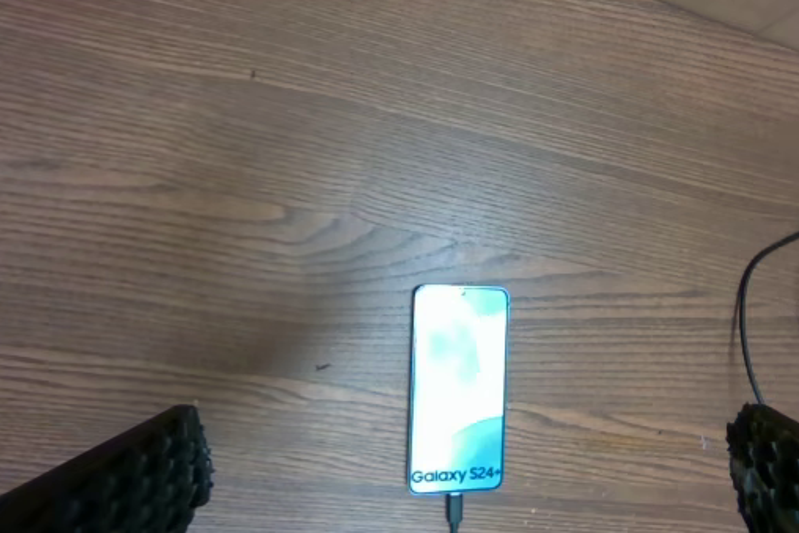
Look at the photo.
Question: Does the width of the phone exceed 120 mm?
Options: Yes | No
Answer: No

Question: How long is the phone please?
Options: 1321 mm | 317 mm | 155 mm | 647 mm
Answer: 155 mm

